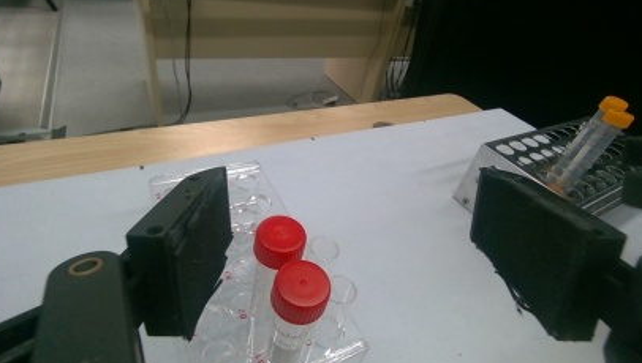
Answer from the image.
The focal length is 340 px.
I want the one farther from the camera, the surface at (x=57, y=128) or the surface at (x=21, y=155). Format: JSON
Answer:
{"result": "surface at (x=57, y=128)"}
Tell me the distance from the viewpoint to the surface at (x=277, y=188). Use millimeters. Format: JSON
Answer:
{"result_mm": 352}
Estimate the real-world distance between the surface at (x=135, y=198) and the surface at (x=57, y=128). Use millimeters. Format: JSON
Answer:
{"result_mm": 1500}
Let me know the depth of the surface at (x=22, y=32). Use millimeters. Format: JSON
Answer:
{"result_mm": 2118}
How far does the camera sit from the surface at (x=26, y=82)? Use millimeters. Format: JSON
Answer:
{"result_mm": 1676}
